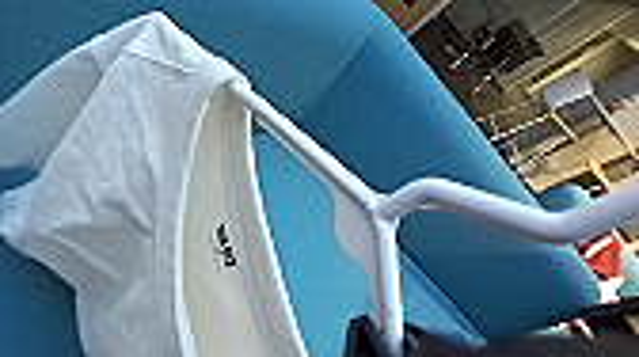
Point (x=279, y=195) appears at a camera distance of 0.73 m.
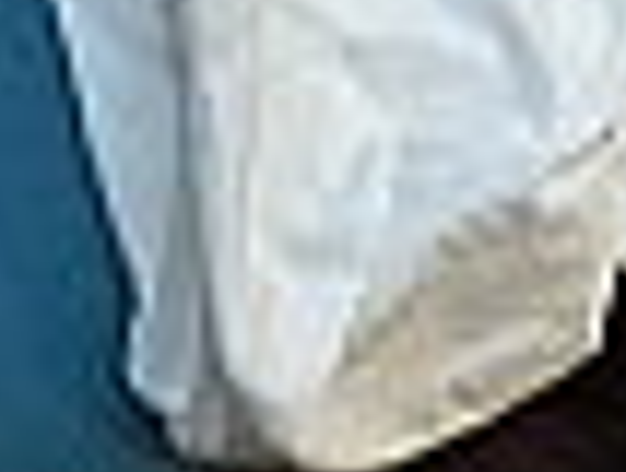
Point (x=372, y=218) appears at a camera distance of 0.42 m.
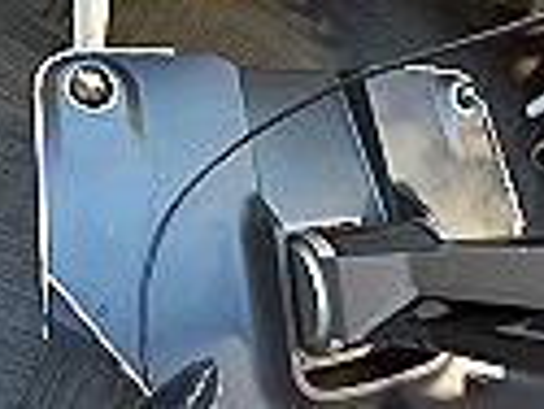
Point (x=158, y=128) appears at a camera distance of 0.44 m.
